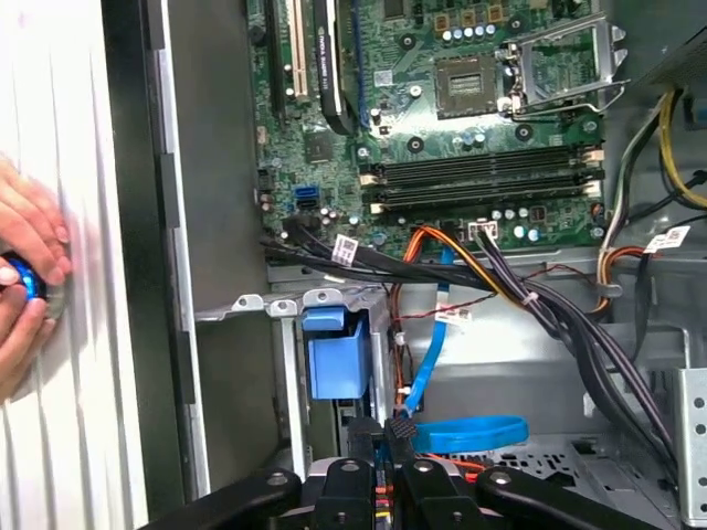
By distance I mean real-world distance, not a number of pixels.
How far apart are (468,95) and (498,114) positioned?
0.025m

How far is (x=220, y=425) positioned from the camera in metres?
0.244

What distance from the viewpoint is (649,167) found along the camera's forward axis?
0.296 meters

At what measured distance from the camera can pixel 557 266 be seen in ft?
0.994

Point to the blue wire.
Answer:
(471,433)

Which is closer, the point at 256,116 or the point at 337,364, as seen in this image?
the point at 337,364

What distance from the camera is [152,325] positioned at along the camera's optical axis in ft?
0.602

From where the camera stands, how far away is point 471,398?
33.4cm

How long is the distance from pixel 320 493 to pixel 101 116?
1.287 ft

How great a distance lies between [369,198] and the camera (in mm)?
303

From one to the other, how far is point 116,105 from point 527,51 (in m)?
0.258

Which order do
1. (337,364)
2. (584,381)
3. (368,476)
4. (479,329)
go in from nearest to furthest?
(368,476), (337,364), (584,381), (479,329)

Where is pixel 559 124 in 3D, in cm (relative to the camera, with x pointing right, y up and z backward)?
(14.3, 10.0, -29.9)

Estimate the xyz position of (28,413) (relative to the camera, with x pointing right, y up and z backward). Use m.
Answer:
(-0.301, -0.134, -0.404)

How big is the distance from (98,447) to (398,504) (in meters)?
0.378

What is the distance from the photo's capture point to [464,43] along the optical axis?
1.006 feet

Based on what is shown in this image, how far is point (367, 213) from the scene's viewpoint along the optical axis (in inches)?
12.71

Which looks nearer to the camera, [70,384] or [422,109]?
[422,109]
